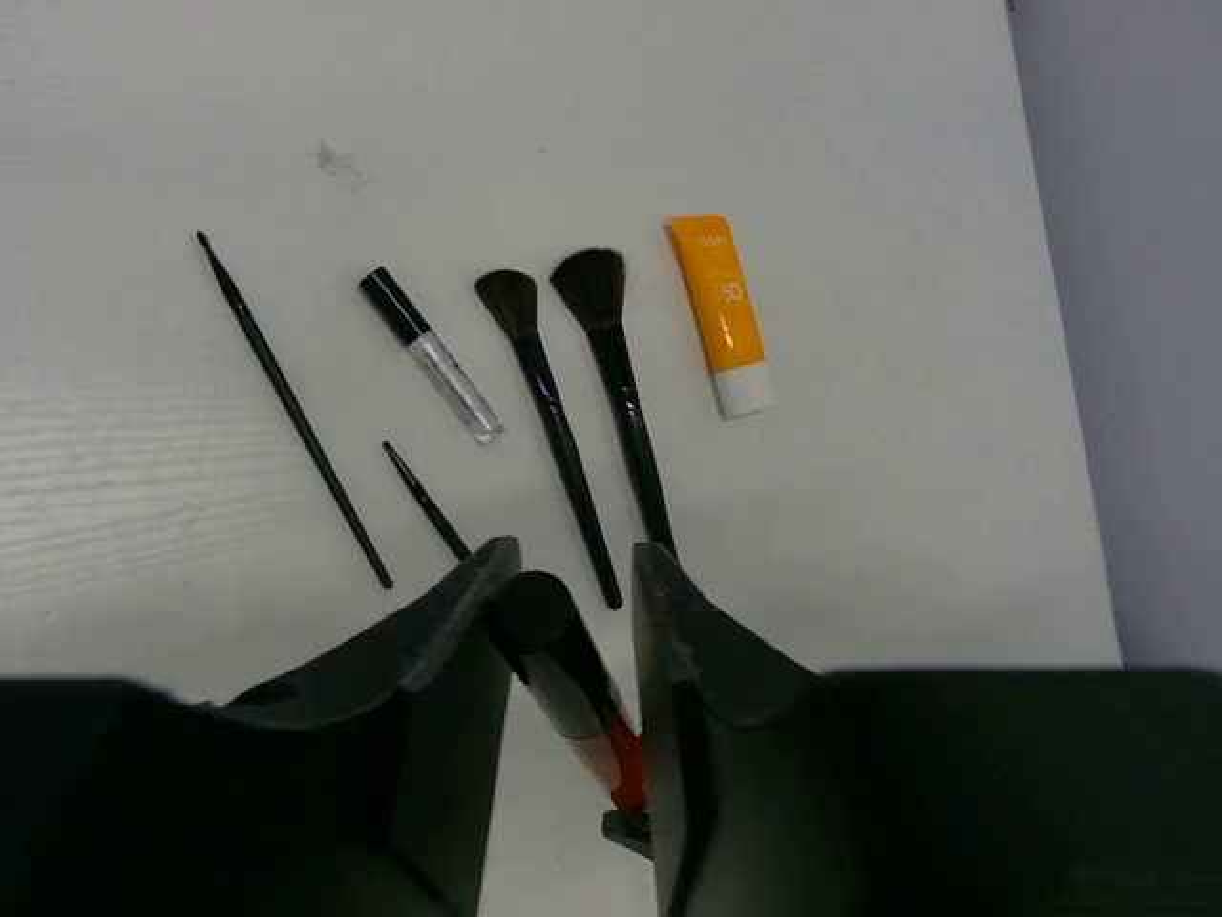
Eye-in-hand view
1. If I drag the long black pencil at <289, 402> straight away from the orange-white tube, which way does it move in the image, right or left?
left
2. Would moving the short black pencil at <426, 503> rightward in the camera view bring it horizontally closer to the orange-white tube?
yes
3. With x increasing rightward, is the step dx from the image centre to the short black pencil at <426, 503> positive?
no
4. An arrow drawn on the photo from the long black pencil at <289, 402> to the black cap at <539, 621> points which way horizontally, right or left?
right
